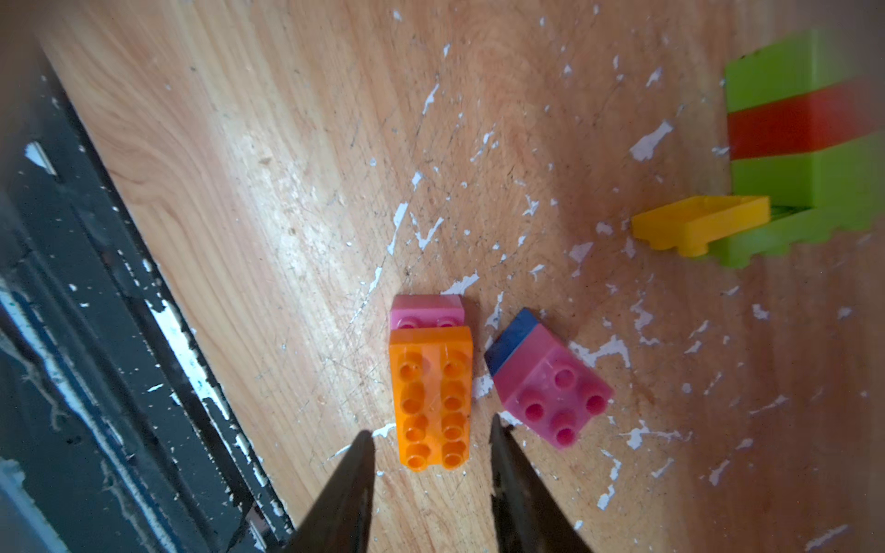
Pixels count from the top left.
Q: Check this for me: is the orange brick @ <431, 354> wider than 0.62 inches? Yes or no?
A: Yes.
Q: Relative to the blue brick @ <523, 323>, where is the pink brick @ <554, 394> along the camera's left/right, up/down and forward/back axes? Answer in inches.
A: 0.2 inches to the right, 0.8 inches down, 0.9 inches back.
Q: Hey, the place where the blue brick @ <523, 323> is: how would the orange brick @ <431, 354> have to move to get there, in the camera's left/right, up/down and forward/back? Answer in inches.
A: 1.6 inches to the right, 0.2 inches up, 1.1 inches forward.
